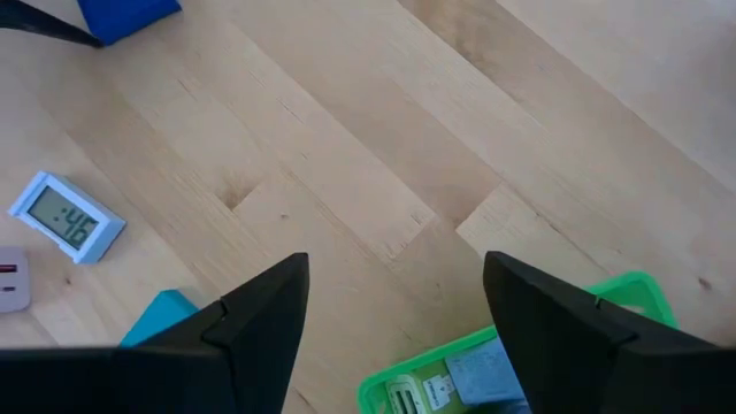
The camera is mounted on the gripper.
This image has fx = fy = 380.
How wide do my fingers need to spread to hold the small white clock near column 67, row 216?
=> approximately 3 cm
Please tell me how long the small white clock near column 67, row 216 is.
=> approximately 7 cm
please estimate depth for the small white clock near column 67, row 216
=> approximately 24 cm
How far is the green basket near column 469, row 373 from where the picture was taken?
=> approximately 18 cm
How far is the green basket near column 469, row 373 away from the small white clock near column 67, row 216?
=> approximately 27 cm
